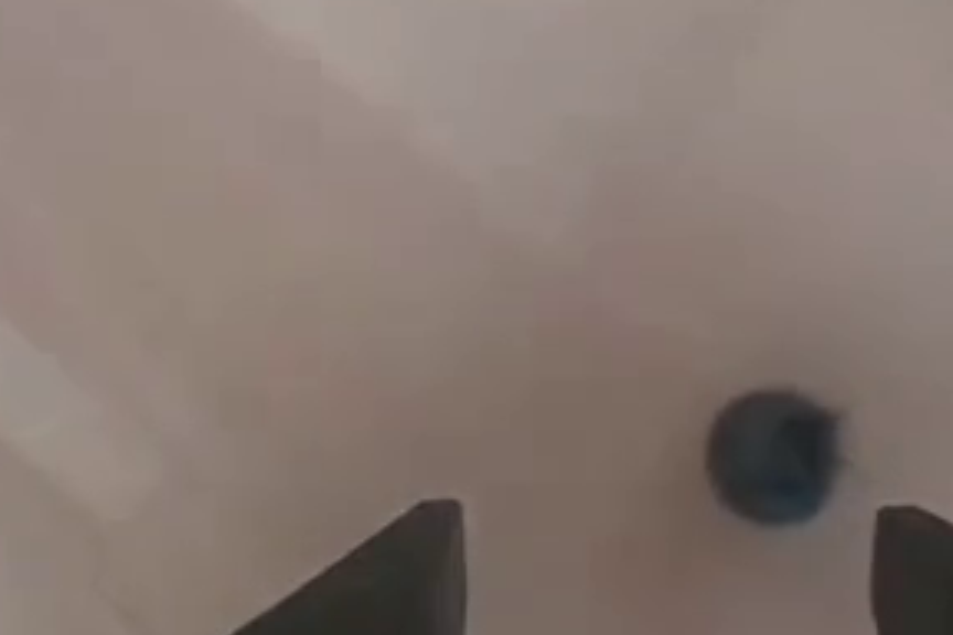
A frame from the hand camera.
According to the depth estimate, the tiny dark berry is 5 in from the camera.
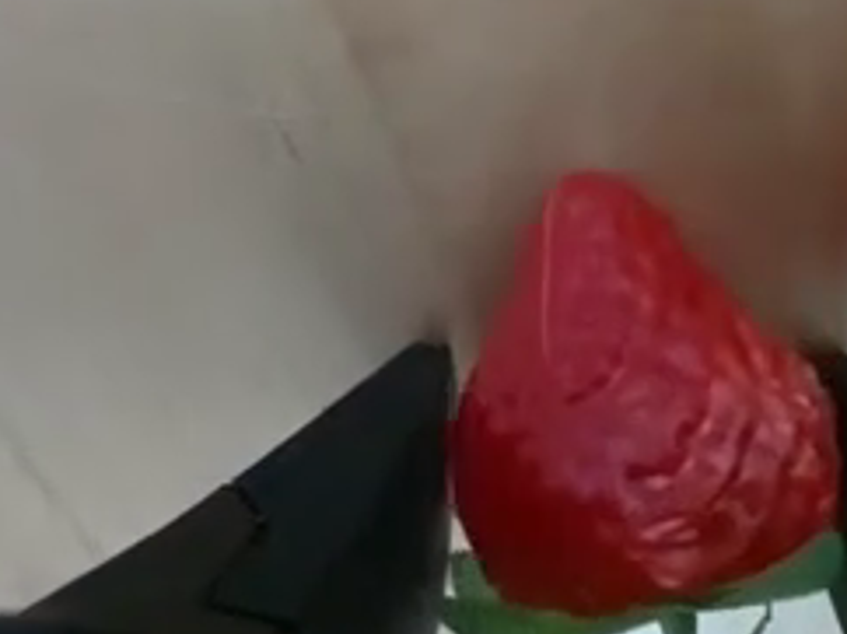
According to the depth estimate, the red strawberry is 3 in from the camera.
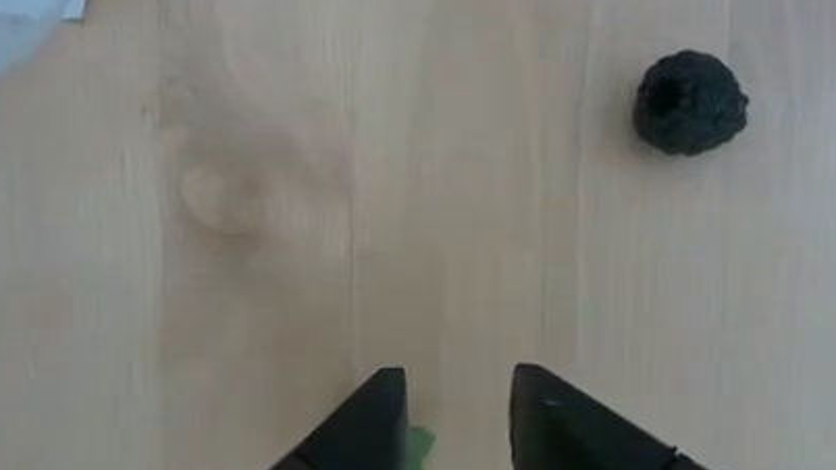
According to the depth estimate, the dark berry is 6 in from the camera.
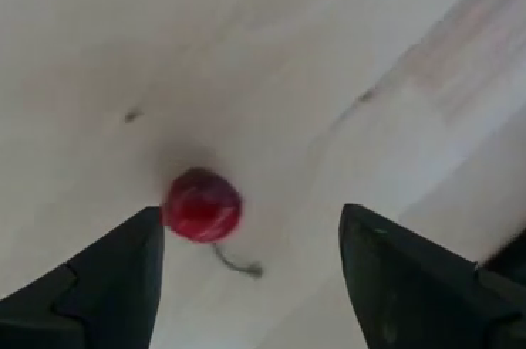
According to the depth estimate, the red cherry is 6 in from the camera.
